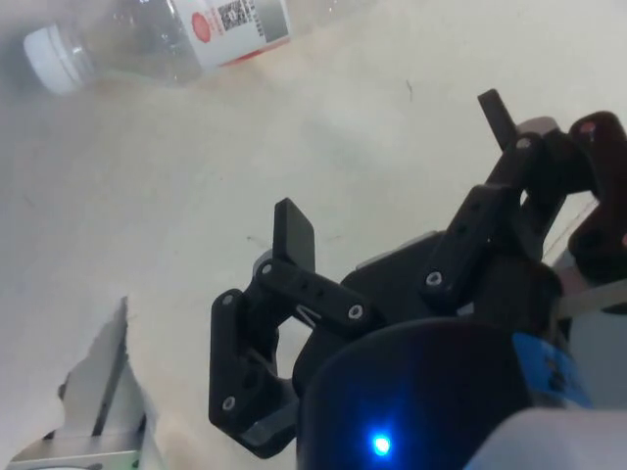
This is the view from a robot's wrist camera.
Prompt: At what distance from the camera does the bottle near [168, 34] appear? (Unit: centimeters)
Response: 27.6 centimeters

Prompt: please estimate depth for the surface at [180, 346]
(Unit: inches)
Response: 19.5 inches

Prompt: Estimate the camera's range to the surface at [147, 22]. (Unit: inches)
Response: 10.7 inches

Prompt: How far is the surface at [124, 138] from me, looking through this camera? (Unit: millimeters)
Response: 365 millimeters

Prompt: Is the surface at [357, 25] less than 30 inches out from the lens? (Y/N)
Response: Y

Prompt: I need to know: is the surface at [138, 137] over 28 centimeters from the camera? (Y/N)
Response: Y

